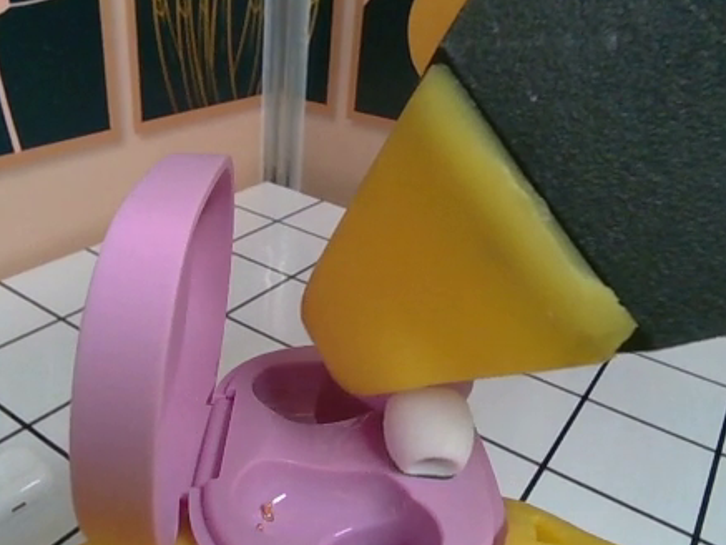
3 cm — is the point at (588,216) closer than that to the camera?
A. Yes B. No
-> B. No
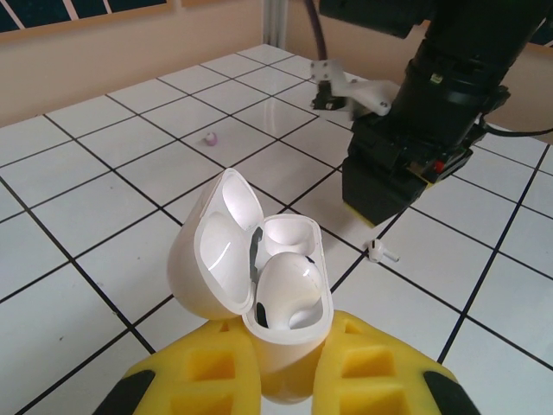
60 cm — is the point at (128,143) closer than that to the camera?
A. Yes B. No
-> A. Yes
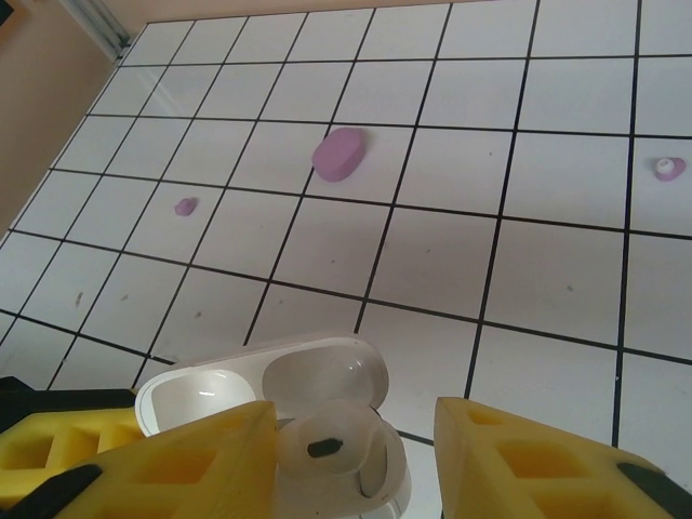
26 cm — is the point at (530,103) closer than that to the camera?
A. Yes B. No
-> B. No
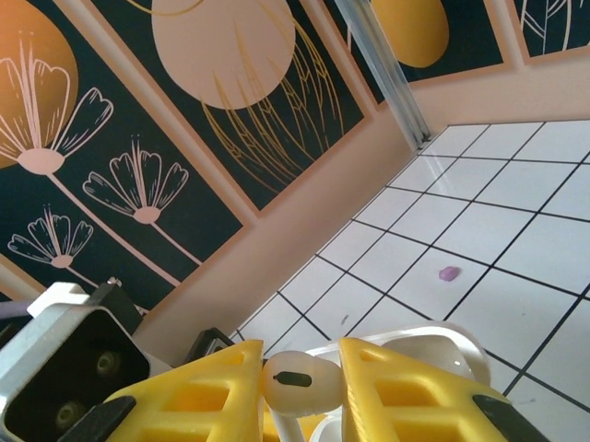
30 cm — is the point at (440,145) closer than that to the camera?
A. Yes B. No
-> B. No
